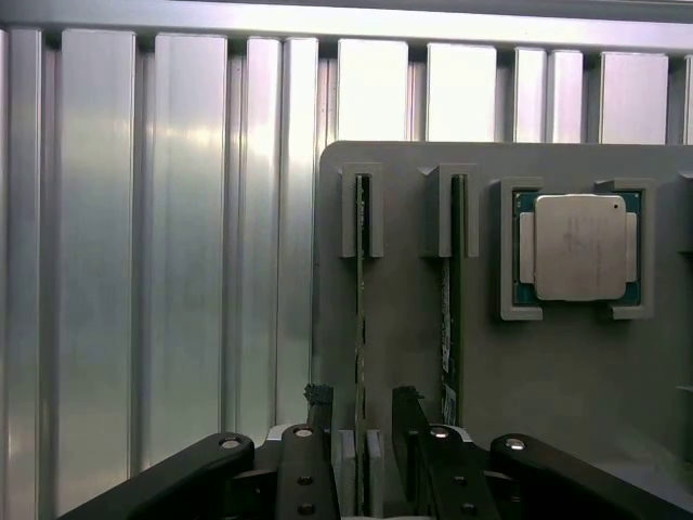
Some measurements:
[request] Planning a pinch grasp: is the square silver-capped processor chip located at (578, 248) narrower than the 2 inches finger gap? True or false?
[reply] true
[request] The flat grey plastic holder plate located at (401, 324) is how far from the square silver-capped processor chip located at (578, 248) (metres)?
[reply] 0.08
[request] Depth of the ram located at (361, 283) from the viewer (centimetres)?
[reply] 16
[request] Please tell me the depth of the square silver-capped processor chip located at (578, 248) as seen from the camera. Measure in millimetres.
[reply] 170
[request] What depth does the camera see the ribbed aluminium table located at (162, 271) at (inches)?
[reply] 7
